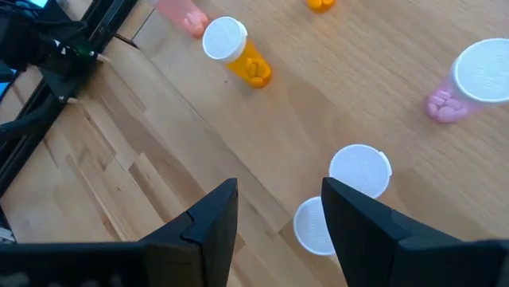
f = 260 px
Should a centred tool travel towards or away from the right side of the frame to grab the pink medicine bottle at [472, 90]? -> towards
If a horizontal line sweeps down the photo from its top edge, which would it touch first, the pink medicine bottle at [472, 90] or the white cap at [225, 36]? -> the white cap
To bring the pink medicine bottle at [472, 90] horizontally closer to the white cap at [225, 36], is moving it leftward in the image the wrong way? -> no
